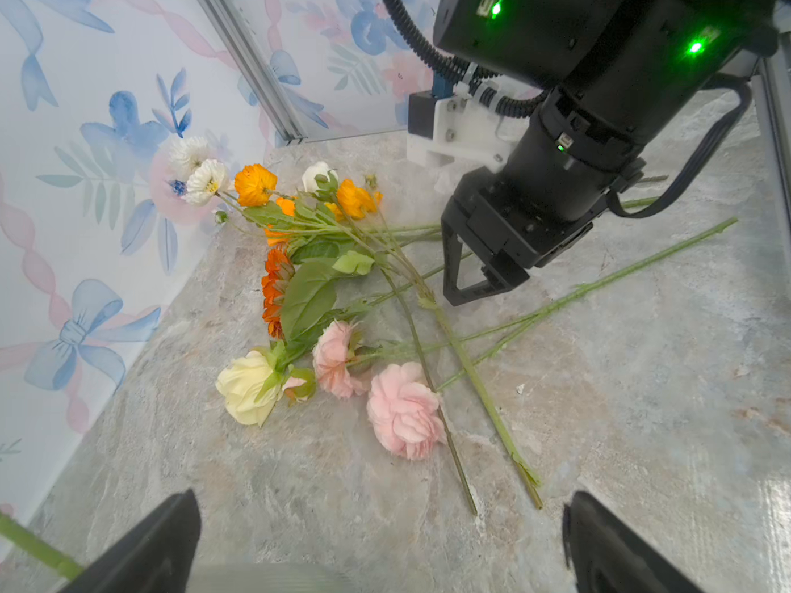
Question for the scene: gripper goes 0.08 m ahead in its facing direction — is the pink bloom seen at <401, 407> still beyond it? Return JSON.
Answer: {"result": true}
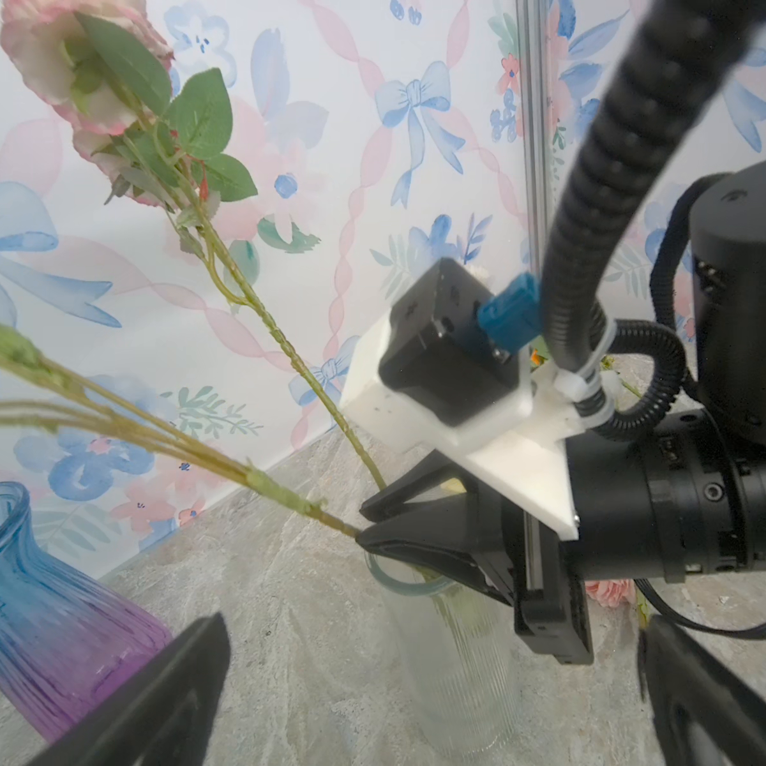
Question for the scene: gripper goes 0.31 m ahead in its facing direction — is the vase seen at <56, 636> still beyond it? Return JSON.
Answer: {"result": false}
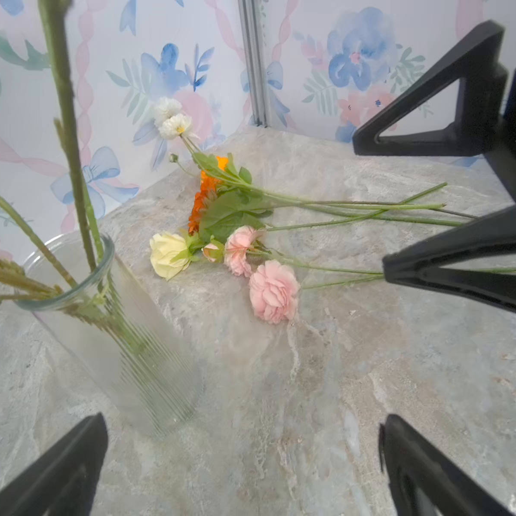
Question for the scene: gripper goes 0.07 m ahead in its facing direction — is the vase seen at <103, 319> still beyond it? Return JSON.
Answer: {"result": true}
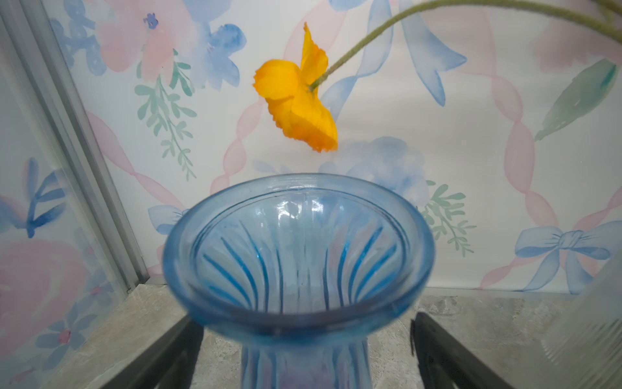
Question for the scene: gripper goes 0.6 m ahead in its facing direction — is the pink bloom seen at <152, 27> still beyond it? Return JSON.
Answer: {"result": false}
